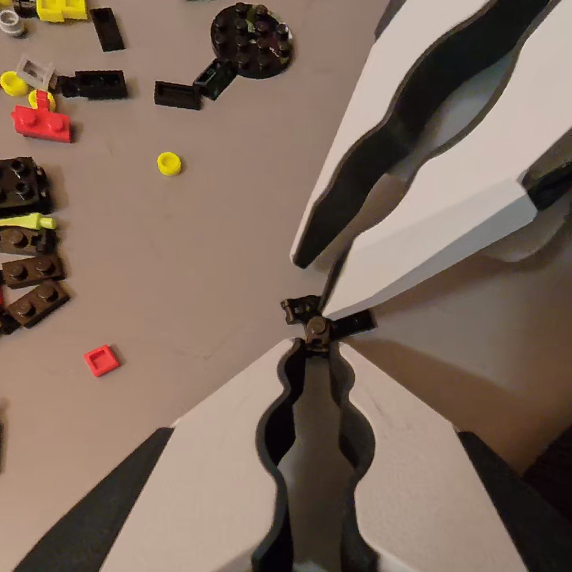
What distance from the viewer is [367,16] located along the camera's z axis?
22.2 cm

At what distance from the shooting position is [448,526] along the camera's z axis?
65 mm

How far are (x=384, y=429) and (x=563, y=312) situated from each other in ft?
0.410

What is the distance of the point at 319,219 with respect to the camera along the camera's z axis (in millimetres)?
146

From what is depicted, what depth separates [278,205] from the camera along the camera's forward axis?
0.180 meters

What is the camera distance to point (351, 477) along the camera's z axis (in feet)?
0.456

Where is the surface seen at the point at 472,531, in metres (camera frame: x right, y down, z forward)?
(0.030, 0.039, 0.064)

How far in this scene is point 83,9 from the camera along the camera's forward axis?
199mm

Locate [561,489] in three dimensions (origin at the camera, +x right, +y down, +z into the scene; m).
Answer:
(0.085, 0.062, 0.121)

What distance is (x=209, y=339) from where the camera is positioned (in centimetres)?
15.5

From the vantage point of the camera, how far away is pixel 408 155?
0.142 m

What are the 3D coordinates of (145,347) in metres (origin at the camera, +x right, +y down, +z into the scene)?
(-0.045, 0.022, 0.152)

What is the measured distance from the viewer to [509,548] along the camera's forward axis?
60mm

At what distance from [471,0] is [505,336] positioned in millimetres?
104
